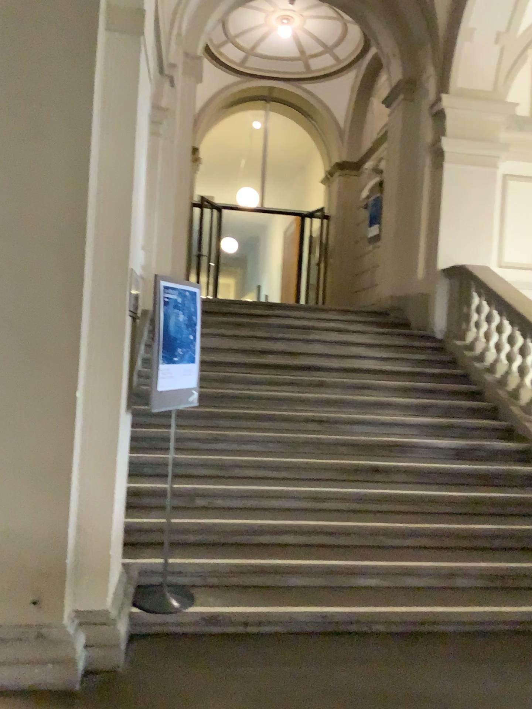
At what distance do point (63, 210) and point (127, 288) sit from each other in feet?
1.62

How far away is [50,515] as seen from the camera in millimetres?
2713

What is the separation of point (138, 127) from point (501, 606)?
342 cm

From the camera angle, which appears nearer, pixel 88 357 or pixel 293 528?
pixel 88 357

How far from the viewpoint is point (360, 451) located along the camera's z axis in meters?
4.88

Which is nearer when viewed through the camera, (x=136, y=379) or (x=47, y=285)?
(x=47, y=285)

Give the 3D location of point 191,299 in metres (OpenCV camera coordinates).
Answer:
(-0.43, -0.28, 3.44)

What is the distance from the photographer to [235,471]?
4441mm

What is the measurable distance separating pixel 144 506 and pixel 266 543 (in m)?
0.85

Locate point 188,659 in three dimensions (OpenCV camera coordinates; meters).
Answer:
(-0.38, 1.57, 2.95)

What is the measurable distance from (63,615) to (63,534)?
0.38 metres

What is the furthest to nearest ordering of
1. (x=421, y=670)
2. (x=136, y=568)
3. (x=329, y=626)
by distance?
(x=136, y=568)
(x=329, y=626)
(x=421, y=670)

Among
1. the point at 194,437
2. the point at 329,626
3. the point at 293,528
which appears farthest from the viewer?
the point at 194,437

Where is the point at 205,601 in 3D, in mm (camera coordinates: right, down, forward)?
(-340, 1445, 3344)

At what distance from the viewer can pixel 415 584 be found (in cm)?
367

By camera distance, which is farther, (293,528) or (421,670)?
(293,528)

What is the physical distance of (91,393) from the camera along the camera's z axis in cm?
288

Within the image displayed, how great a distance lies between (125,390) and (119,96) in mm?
1474

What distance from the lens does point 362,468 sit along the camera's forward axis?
15.3ft

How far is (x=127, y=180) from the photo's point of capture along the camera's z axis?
2.96m

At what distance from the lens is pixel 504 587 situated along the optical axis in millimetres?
3695

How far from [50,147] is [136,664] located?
8.26 feet

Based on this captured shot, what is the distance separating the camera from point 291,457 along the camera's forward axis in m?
4.68
